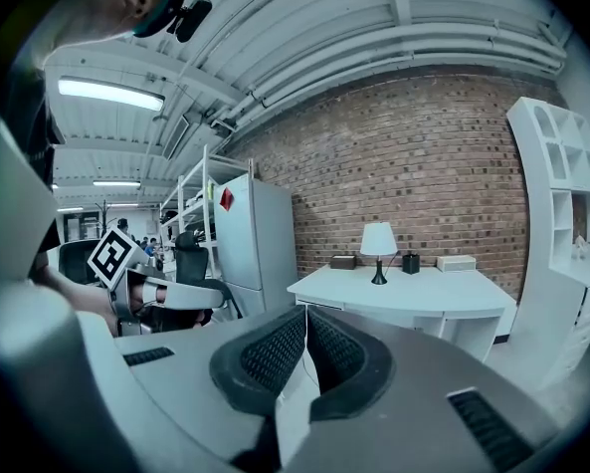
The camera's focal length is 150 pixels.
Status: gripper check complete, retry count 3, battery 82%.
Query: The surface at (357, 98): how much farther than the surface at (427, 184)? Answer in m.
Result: 0.184
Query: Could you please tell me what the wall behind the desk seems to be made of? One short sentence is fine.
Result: It seems to be made of brick.
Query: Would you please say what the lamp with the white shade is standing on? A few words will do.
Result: On the white desk.
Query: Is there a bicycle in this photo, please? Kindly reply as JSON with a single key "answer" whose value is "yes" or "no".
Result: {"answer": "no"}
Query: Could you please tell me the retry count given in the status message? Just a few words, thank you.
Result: The retry count is 3.
